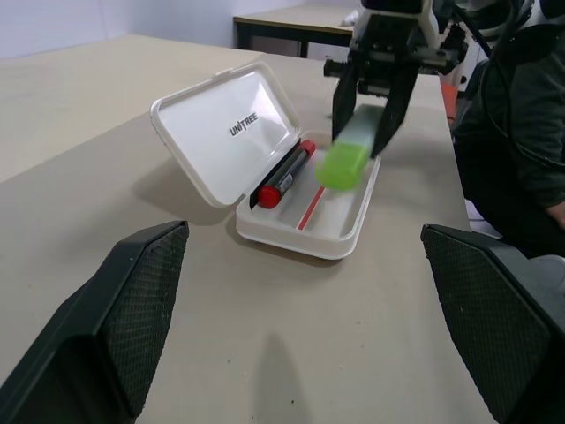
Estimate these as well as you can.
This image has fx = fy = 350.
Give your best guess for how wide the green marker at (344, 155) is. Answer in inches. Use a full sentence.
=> The real width of the green marker at (344, 155) is roughly 1.2 inches.
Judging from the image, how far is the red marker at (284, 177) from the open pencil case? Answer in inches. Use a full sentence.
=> The actual distance between the red marker at (284, 177) and the open pencil case is close to 1.5 inches.
